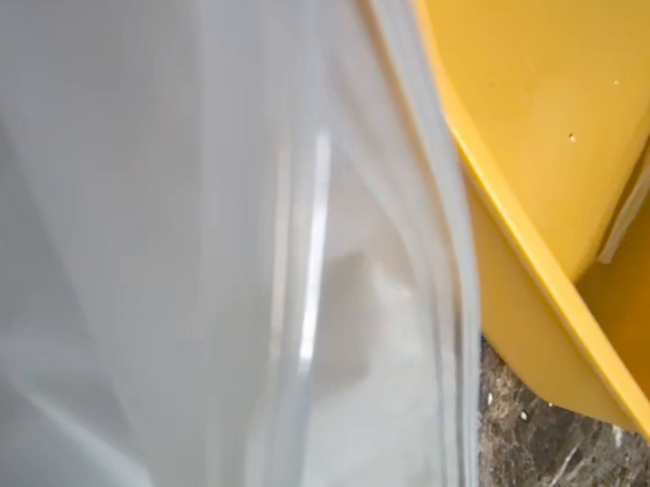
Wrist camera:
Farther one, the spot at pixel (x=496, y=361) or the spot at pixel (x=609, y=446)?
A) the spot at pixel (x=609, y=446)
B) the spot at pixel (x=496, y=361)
A
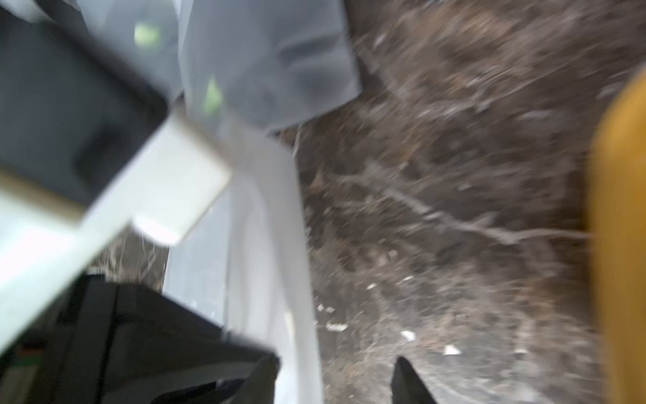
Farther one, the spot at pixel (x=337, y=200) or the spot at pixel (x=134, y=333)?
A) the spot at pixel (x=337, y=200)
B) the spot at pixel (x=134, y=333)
A
